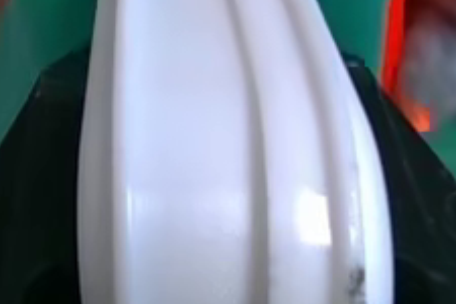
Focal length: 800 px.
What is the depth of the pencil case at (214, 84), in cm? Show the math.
Real span ≈ 2.8 cm
Edges: (88, 84), (351, 84)
Span in pixels = 351 − 88 = 263 px
Distance from the camera = focal length × real span / span in pixels = 800 × 2.8 / 263 = 8.5 cm
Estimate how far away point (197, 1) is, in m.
0.094
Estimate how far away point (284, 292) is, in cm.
6.9
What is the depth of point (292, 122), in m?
0.079
